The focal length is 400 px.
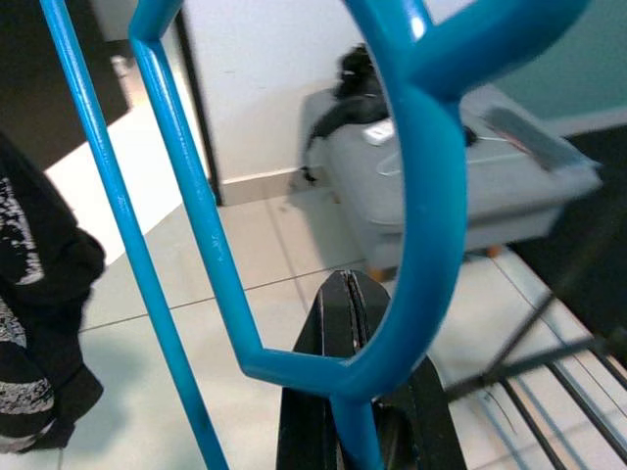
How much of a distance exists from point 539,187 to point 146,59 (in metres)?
0.892

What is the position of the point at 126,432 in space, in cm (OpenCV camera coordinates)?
(-38.0, 41.1, 81.3)

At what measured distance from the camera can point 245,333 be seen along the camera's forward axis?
0.086 m

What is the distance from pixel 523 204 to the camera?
2.728 feet

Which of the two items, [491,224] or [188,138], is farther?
[491,224]

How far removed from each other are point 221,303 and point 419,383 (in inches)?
1.99

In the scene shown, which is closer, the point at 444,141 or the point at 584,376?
the point at 444,141

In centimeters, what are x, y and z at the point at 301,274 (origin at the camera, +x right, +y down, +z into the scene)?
(-3.3, 12.3, 112.0)

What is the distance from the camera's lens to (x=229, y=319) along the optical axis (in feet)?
0.307

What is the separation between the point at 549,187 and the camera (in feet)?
2.724

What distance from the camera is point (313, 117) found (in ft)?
3.653

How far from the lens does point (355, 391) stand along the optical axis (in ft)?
0.196

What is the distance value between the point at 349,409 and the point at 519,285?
115.9 centimetres

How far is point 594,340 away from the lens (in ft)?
2.812

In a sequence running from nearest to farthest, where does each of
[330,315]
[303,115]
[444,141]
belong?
1. [444,141]
2. [330,315]
3. [303,115]

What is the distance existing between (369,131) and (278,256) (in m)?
0.446

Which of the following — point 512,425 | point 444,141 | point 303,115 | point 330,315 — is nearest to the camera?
point 444,141

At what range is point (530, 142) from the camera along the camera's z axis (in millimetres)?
915

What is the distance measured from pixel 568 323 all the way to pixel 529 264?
0.195 meters

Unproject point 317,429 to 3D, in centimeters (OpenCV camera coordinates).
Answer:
(0.1, 3.3, 6.5)

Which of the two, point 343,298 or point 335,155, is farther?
point 335,155

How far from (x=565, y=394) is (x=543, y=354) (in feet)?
0.458

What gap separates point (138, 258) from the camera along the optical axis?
125 mm
